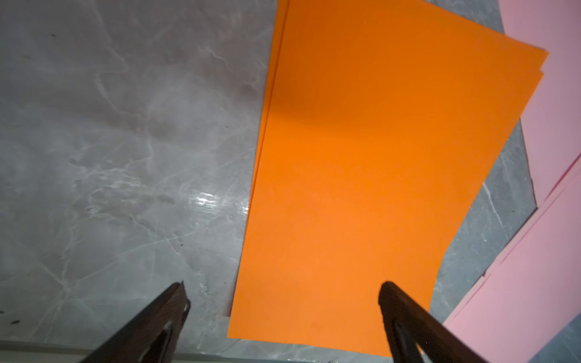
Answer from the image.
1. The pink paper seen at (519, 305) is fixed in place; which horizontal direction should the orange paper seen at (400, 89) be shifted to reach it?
Right
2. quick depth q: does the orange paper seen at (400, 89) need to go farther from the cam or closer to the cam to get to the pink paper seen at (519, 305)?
Farther
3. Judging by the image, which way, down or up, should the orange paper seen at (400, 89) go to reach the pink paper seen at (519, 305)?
Down
